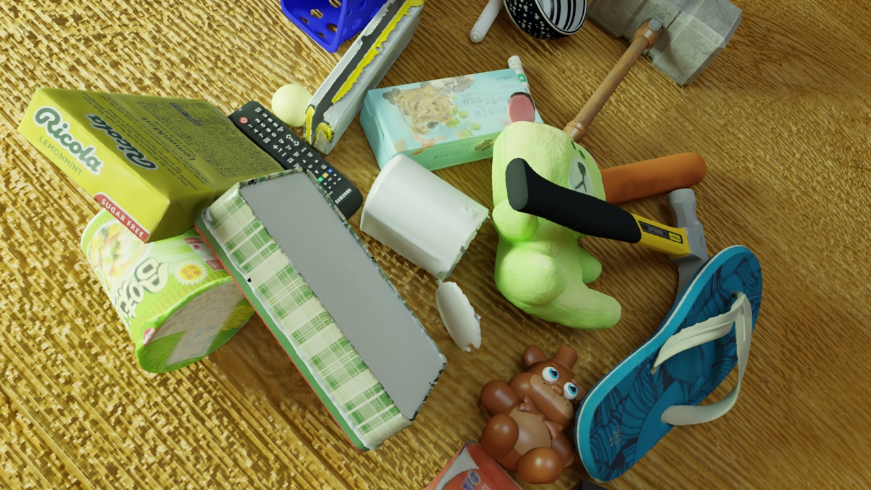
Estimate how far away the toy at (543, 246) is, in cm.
57.6
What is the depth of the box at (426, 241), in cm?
54.3
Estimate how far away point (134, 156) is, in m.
0.461
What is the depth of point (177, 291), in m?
0.416
